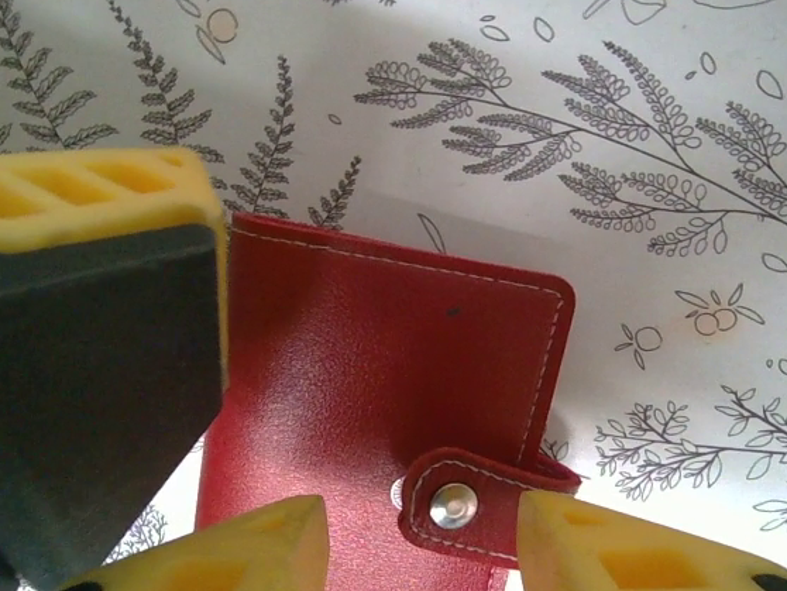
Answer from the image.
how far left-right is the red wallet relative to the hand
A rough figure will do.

left 5 mm

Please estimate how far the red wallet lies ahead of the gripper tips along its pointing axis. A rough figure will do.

around 29 mm

